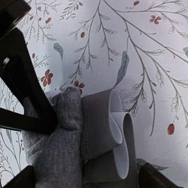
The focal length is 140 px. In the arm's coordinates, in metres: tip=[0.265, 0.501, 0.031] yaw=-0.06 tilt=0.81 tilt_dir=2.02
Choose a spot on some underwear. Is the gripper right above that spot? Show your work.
Underwear: pixel (58, 162)
Where the gripper would land: (88, 173)
Gap right in the image ≈ -0.011 m
Gap up in the image ≈ 0.010 m
Image right, in the arm's axes = (cos(yaw), sin(yaw)) = (cos(-0.06), sin(-0.06)) = (0.998, -0.060)
Image up, in the arm's axes = (-sin(yaw), cos(yaw)) = (0.060, 0.998)
Move = gap right * image right + gap up * image up = -0.011 * (0.998, -0.060) + 0.010 * (0.060, 0.998) = (-0.010, 0.011) m
Goal = tip + move = (0.265, 0.501) + (-0.010, 0.011) = (0.255, 0.512) m
Distance to move = sqrt((-0.010)^2 + 0.011^2) = 0.015 m
Lined up (within 0.02 m)? 0.015 < 0.02, so yes
